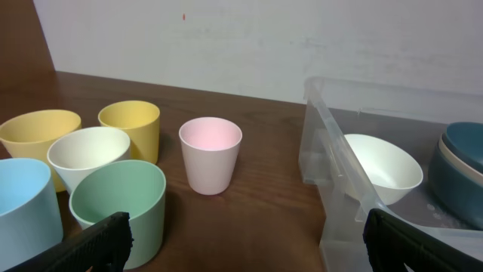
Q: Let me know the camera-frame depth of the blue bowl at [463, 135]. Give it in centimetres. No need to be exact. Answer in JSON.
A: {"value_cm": 33}
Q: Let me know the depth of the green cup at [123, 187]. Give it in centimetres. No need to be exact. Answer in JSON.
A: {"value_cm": 25}
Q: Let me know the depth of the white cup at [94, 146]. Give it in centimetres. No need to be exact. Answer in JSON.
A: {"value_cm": 29}
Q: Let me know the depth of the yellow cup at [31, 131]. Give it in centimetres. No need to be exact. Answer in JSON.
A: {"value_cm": 30}
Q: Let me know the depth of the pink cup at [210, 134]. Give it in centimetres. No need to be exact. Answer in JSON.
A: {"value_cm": 34}
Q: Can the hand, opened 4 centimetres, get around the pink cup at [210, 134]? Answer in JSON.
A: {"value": false}
